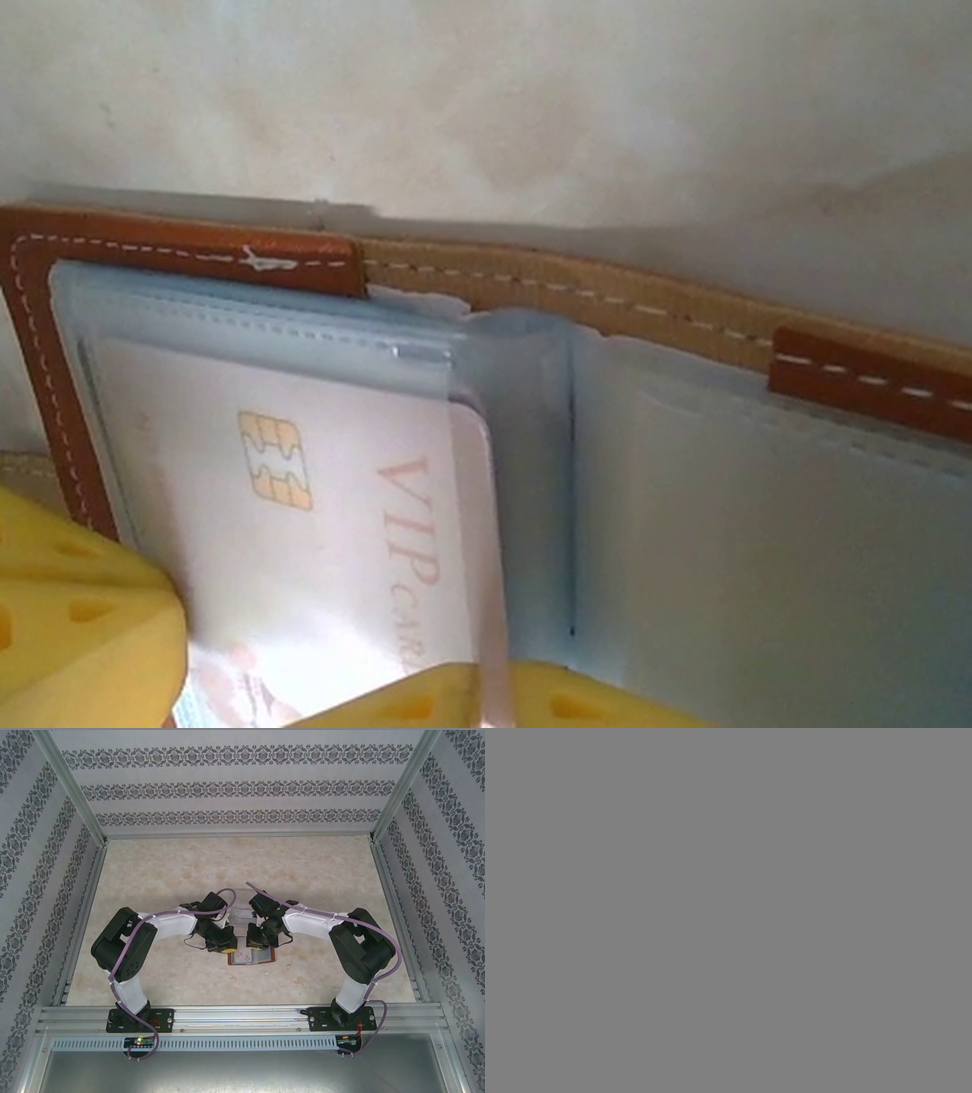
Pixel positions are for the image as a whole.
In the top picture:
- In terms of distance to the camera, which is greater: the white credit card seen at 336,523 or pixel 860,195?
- the white credit card seen at 336,523
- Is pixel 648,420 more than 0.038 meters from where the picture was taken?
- yep
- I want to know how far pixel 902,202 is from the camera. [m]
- about 0.069 meters
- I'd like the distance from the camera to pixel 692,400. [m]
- about 0.079 meters
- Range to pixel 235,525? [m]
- about 0.106 meters
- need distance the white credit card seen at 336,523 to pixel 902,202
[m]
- about 0.065 meters
